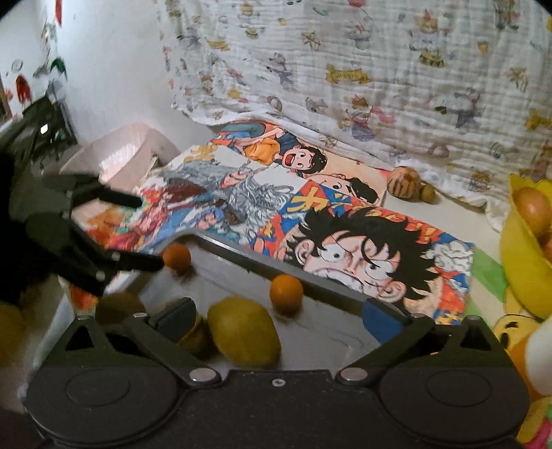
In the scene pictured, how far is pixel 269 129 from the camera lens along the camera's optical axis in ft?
1.594

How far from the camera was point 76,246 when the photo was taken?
14.8cm

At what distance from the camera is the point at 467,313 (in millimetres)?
219

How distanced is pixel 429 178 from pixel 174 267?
1.285ft

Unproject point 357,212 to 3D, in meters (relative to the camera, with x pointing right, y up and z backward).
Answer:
(0.107, 0.035, -0.342)

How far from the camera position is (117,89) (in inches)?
34.83

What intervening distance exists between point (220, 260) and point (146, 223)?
0.147 meters

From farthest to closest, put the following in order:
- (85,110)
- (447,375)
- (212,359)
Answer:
(85,110) → (212,359) → (447,375)

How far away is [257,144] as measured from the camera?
1.538ft

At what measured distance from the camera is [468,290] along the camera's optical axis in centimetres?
23.2

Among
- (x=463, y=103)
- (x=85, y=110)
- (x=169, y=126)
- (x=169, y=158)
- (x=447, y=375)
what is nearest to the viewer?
(x=447, y=375)

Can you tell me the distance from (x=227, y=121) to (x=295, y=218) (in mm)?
340

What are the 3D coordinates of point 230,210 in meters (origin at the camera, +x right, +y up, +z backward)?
(-0.068, 0.038, -0.354)

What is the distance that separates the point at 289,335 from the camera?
0.772ft

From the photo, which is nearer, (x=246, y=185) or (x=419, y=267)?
(x=419, y=267)

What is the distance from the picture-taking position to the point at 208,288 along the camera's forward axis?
0.275 meters

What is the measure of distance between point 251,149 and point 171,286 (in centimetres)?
30.0

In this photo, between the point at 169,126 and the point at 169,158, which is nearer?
the point at 169,126

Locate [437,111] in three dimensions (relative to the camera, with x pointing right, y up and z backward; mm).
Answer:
(226, 181, -285)

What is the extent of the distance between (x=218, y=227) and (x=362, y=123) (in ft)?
0.902

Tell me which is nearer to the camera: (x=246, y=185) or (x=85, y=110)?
(x=246, y=185)

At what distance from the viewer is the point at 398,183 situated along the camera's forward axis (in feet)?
1.118

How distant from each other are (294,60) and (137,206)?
0.334m
